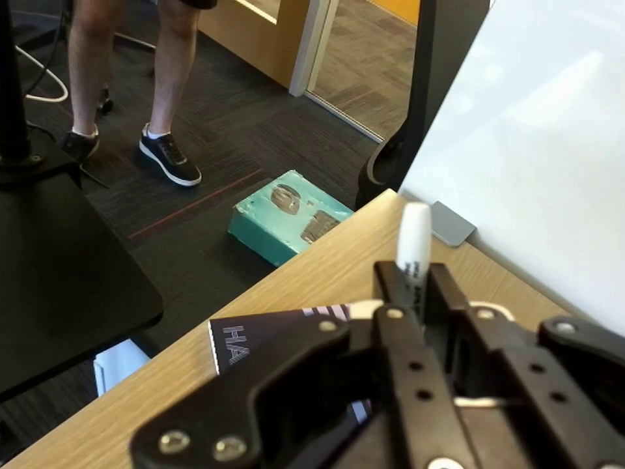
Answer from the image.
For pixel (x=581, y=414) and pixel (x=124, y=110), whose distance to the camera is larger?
Pixel (x=124, y=110)

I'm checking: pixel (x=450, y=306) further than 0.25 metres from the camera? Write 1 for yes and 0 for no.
0

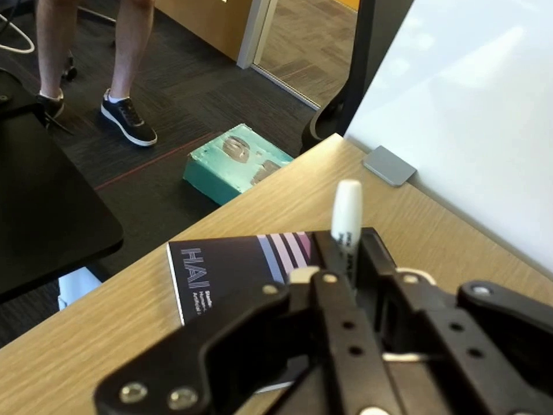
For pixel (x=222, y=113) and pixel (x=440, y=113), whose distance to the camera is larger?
Pixel (x=222, y=113)

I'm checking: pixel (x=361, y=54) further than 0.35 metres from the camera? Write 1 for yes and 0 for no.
1

